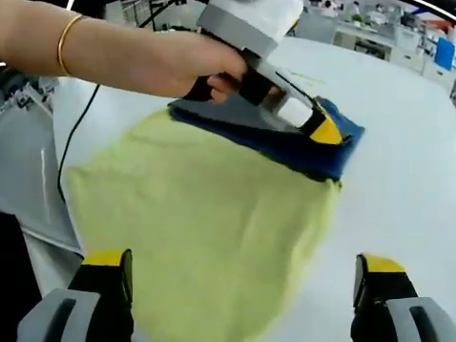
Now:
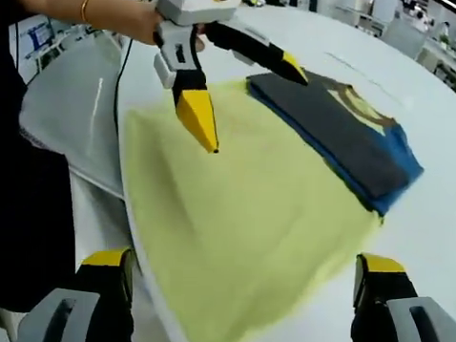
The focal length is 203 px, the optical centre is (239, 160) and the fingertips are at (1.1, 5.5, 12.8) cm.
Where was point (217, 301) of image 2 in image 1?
[200, 319]
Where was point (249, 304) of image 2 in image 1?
[235, 311]
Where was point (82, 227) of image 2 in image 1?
[44, 280]
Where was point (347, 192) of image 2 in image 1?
[293, 173]
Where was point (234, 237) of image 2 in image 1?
[194, 251]
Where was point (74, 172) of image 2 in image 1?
[27, 232]
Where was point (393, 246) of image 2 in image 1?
[361, 204]
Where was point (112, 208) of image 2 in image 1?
[70, 264]
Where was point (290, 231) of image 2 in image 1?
[248, 227]
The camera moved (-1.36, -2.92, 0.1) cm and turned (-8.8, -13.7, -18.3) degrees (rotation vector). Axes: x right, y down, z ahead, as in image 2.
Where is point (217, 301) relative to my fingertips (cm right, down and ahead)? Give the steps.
Same point in image 1: (200, 319)
Lens distortion: large, but it mostly cancels out here
Corrected for the turn = (200, 319) rotated by (8.8, 13.7, 18.3) degrees = (213, 259)
Disparity in y = 259 - 301 = -42 px
Pixels from centre = 259 - 160 = 99 px
Depth = (focal length · move down - pixels from centre · move ahead) / disparity = (203 · (-2.92) - 99 · 0.1) / (-42) = (-592.76 - 9.9) / (-42) = -602.66 / (-42) = 14.3 cm
Right of the camera ≈ -1.9 cm
Down from the camera ≈ 12.1 cm
Offset = (right, down, depth) - fingertips = (-1.9, 12.1, 14.3) - (1.1, 5.5, 12.8) = (-3.0, 6.6, 1.5) cm
If I closed now, would that point be between the fingertips? no
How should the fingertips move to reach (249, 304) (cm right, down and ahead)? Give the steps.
Same point in image 1: (235, 311)
Lens distortion: too large to triangulate
Estimated depth ≈ 14.8 cm
Right of the camera ≈ 0.9 cm
Down from the camera ≈ 12.8 cm
Offset = (right, down, depth) - fingertips = (0.9, 12.8, 14.8) - (1.1, 5.5, 12.8) = (-0.2, 7.3, 2.0) cm
If I closed now, would that point be between the fingertips? no
